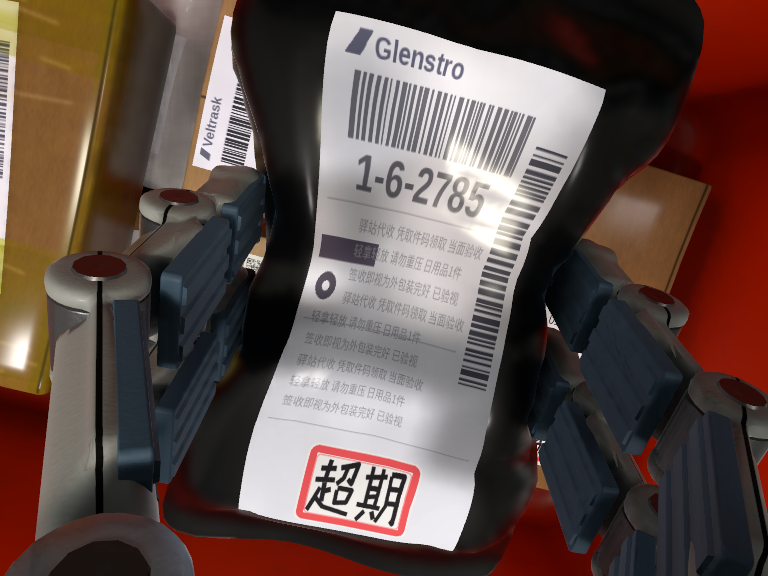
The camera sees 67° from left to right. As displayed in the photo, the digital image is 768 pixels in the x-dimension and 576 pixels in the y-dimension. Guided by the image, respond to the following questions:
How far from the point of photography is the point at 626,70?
13.8 centimetres

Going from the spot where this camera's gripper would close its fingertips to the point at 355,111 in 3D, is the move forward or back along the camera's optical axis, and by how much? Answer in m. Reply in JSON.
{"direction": "back", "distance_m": 0.020}

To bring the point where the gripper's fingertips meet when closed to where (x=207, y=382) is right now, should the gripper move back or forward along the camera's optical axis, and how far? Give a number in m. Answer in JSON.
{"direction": "back", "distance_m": 0.021}

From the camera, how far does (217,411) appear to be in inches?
6.13

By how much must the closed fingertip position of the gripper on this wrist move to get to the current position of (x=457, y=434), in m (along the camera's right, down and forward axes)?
(0.015, 0.032, 0.002)

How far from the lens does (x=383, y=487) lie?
16.1 cm

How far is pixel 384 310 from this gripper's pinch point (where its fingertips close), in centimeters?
0.6

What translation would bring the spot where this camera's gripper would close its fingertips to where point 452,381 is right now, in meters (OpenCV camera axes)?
(0.013, 0.018, -0.002)

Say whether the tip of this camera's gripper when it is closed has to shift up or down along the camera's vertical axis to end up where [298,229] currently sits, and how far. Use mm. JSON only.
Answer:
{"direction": "up", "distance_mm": 20}

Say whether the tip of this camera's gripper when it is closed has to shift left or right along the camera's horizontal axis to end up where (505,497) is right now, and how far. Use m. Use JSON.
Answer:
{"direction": "right", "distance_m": 0.030}

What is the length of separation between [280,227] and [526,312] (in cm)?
6.4

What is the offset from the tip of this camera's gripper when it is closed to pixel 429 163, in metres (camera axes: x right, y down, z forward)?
(0.007, -0.035, -0.014)

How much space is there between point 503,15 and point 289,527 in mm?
168

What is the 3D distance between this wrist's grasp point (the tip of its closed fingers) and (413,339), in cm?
0.8

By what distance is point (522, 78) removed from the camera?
5.14 inches

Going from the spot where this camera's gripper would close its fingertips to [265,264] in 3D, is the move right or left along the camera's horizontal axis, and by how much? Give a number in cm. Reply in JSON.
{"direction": "left", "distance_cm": 3.4}

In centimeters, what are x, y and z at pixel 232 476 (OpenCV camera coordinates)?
(-4.2, 5.2, 16.1)

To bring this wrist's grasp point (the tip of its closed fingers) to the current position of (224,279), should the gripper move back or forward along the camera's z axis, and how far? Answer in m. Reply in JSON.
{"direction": "back", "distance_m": 0.025}

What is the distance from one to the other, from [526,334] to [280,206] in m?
0.067

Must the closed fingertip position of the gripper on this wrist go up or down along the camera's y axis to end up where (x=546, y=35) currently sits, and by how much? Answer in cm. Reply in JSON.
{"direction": "up", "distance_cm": 6.5}
